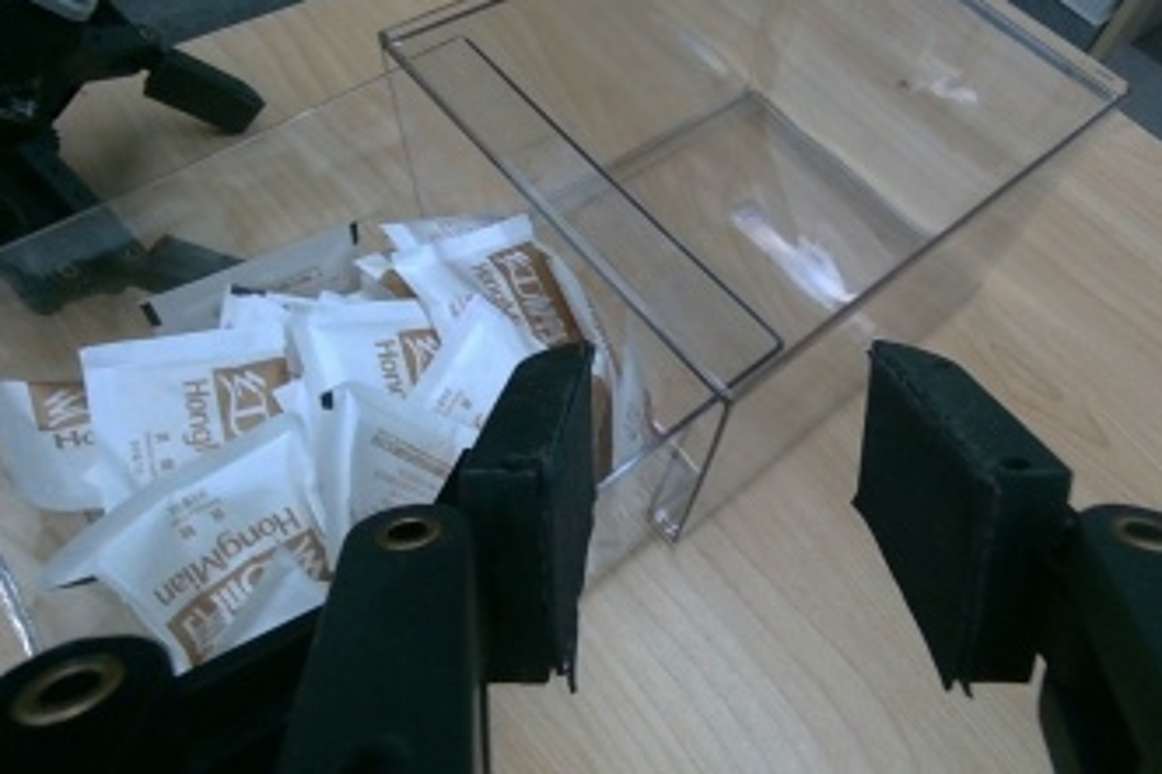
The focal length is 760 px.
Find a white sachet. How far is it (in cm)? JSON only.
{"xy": [180, 548], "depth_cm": 18.2}
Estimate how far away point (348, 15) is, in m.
0.39
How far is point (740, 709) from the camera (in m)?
0.24
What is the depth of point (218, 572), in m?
0.18
